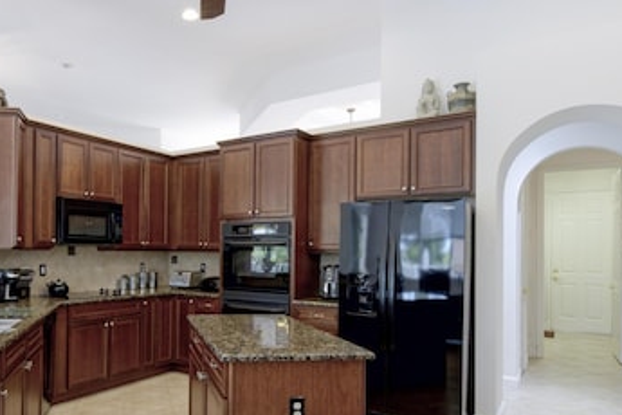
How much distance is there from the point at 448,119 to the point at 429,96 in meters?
0.30

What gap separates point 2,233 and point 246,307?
2.30m

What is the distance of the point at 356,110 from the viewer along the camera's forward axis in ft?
24.5

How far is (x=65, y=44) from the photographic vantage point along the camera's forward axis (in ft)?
17.2

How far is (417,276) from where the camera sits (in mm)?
3843

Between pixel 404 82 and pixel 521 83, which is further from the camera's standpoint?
pixel 404 82

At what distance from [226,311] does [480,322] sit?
2.40 meters

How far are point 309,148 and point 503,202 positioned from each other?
1.78m

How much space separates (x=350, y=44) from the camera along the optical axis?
18.7ft

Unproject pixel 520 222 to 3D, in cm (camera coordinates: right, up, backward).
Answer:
(212, -20, -557)

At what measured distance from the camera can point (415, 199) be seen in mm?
4345

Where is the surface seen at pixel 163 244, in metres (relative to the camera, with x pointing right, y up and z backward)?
(-1.71, -0.43, -5.55)

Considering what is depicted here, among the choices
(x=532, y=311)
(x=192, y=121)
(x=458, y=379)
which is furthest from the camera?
(x=192, y=121)

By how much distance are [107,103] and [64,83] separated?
918mm

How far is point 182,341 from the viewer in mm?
5207

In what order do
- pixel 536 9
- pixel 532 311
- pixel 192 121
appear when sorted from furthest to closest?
pixel 192 121 → pixel 532 311 → pixel 536 9

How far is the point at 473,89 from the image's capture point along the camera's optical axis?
14.4 feet

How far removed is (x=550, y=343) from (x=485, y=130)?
5.12m

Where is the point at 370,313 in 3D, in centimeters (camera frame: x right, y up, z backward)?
(45, -85, -398)

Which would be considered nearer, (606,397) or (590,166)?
(606,397)

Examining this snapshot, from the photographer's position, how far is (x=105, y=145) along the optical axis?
493 cm

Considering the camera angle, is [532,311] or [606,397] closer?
[606,397]

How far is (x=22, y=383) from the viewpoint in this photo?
2647 mm
